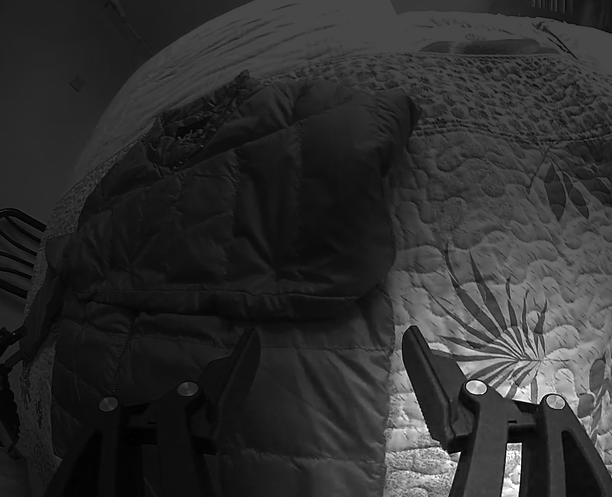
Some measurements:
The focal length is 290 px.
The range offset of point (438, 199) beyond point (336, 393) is 4 cm.
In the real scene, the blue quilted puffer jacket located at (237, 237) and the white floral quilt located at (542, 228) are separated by 24 cm, point to point.
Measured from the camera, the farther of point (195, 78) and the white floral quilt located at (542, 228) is point (195, 78).
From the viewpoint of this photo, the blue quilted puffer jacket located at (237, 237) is 22 cm away.
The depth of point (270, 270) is 20 cm.
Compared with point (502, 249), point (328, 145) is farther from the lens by 4 cm.
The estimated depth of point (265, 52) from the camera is 41 cm.
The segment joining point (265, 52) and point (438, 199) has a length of 41 cm.
